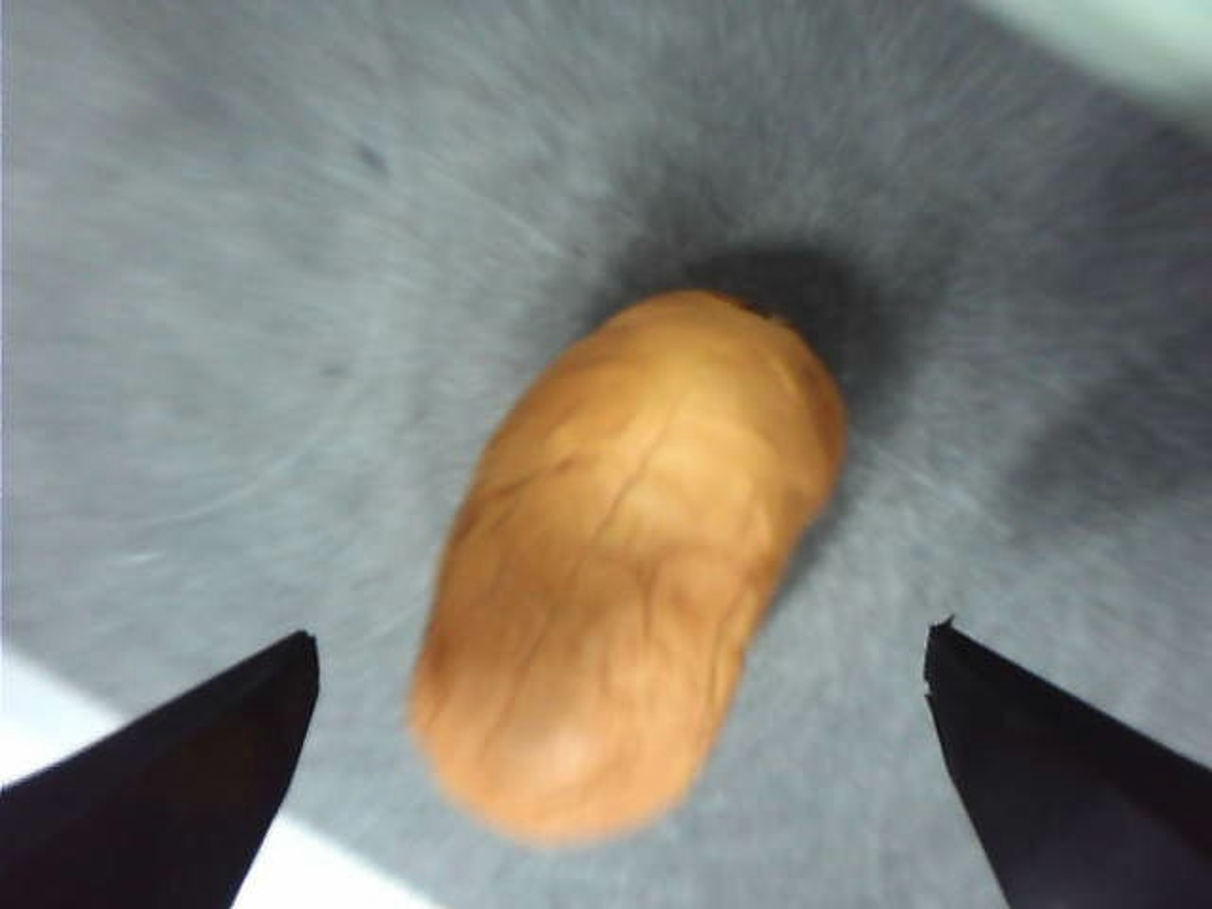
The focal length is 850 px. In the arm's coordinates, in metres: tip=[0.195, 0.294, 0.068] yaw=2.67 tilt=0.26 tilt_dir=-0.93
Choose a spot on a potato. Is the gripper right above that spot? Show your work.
Potato: at (650, 483)
Where the gripper would land: (627, 656)
Error right in the picture ~ 0.005 m
Error up in the picture ~ 0.028 m
Picture right, in the arm's axes = (cos(yaw), sin(yaw)) = (cos(2.67), sin(2.67)) = (-0.891, 0.454)
Picture up, in the arm's axes = (-sin(yaw), cos(yaw)) = (-0.454, -0.891)
Move = error right * picture right + error up * picture up = 0.005 * (-0.891, 0.454) + 0.028 * (-0.454, -0.891) = (-0.017, -0.023) m
Target = tip + move = (0.195, 0.294) + (-0.017, -0.023) = (0.178, 0.271) m
Length of the move = sqrt((-0.017)**2 + (-0.023)**2) = 0.029 m
Lined up (within 0.02 m)? 0.029 >= 0.02, so no
